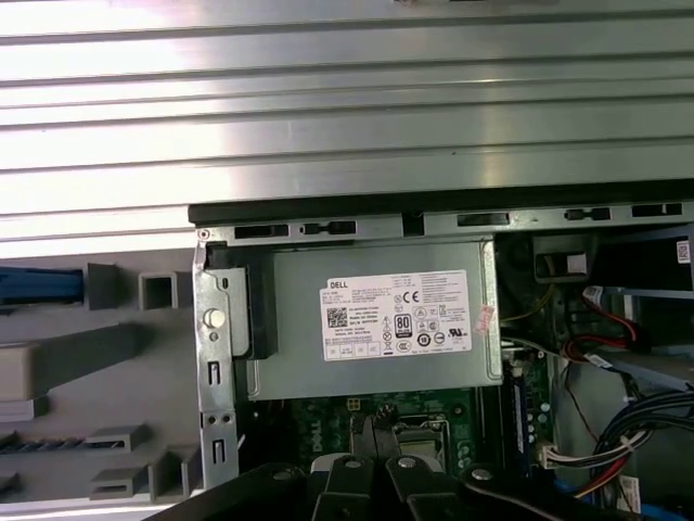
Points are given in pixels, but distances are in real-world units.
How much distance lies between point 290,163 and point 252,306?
0.670 feet

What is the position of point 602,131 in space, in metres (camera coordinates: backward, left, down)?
(-0.388, -0.234, -0.123)

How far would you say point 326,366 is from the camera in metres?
0.222

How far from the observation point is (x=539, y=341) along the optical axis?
1.197ft

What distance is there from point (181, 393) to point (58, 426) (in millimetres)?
109

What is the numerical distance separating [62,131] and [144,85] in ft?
0.277

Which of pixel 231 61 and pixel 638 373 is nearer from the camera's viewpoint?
pixel 638 373

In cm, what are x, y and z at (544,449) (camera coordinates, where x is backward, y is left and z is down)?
(-34.1, -16.0, 14.7)

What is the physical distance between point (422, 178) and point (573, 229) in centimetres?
18.2

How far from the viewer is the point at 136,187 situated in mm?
380

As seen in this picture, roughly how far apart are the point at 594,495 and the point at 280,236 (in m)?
0.313

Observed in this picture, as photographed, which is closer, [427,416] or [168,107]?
[427,416]

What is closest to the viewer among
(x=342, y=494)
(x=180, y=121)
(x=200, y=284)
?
(x=342, y=494)

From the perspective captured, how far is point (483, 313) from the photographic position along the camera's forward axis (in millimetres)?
224

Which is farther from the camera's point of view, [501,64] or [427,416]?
[501,64]

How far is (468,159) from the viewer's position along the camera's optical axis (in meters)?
0.386

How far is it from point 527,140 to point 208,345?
1.082 feet

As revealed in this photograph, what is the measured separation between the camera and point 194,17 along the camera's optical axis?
384 mm

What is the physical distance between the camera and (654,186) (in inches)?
8.54

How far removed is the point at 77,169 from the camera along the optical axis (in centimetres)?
37.9

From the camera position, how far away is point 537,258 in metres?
0.228

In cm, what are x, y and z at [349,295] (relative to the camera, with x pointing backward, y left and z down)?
(-22.3, -0.2, 1.5)

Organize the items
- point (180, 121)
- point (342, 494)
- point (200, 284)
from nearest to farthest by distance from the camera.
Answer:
point (342, 494) → point (200, 284) → point (180, 121)
